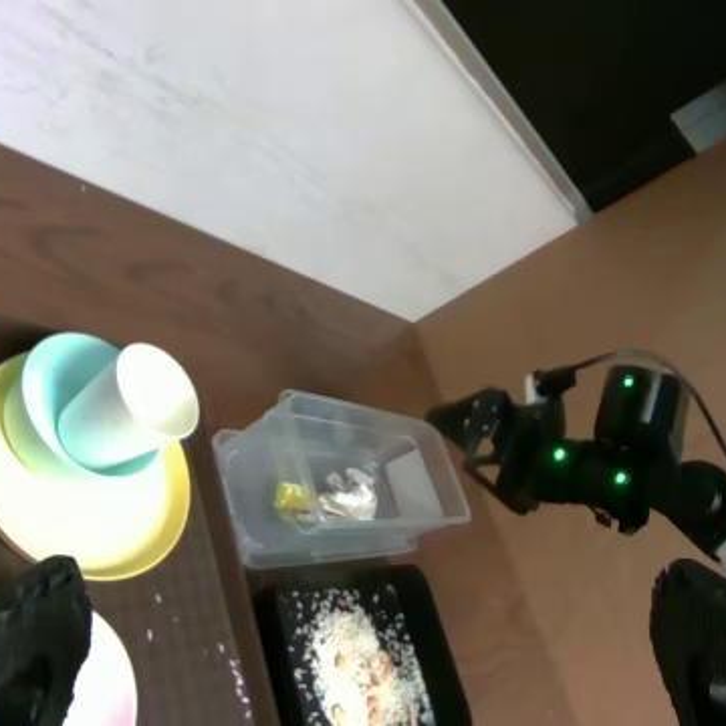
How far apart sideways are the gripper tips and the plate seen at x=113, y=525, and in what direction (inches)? Probably 7.4 inches left.
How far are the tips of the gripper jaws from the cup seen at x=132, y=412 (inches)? The fingertips are 15.2 inches from the cup seen at x=132, y=412.
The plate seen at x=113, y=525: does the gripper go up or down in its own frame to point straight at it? To aim directly at the plate seen at x=113, y=525, the end effector must shift, in its own frame, down.
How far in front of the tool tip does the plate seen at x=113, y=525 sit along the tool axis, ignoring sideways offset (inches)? 12.6 inches forward.
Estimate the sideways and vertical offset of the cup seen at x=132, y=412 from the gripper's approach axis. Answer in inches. The sideways and vertical offset from the gripper's axis to the cup seen at x=132, y=412 is 6.2 inches left and 6.1 inches down.
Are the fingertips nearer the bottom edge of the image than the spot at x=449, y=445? Yes.
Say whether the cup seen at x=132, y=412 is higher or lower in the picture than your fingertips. The cup seen at x=132, y=412 is higher in the picture.
